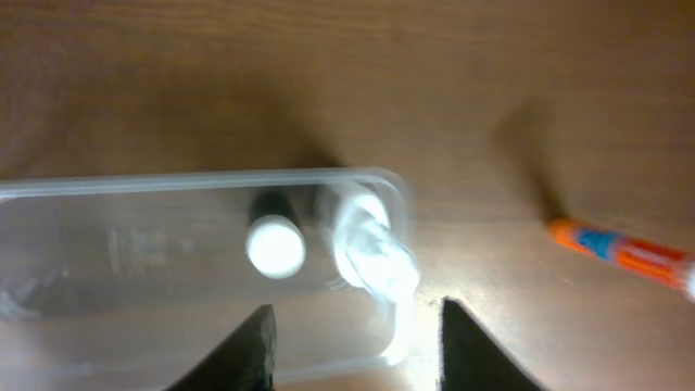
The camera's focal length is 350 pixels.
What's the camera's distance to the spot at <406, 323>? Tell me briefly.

Maybe 349 mm.

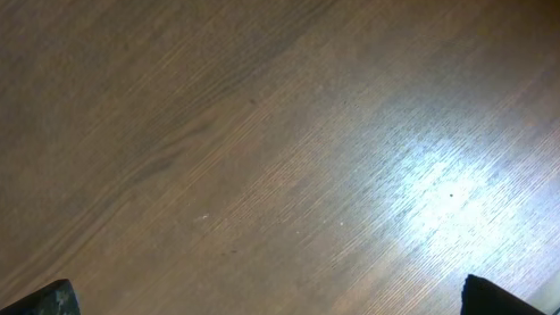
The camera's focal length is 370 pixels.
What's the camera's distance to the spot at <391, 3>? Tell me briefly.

Maybe 353 mm.

